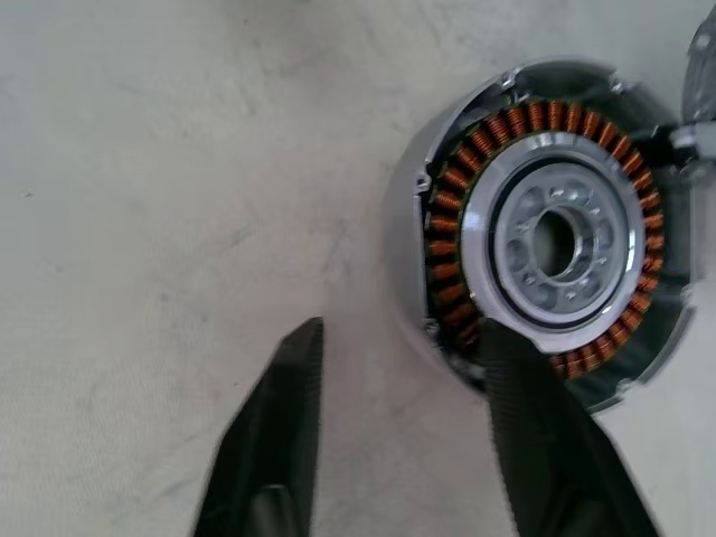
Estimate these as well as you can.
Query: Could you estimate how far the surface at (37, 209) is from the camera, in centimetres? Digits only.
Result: 9.6
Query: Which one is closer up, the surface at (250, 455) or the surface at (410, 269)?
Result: surface at (250, 455)
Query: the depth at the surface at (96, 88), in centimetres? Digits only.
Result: 10.1
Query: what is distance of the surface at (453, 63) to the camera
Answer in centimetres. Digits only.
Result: 12.7
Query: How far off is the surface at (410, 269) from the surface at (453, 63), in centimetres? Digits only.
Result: 6.5
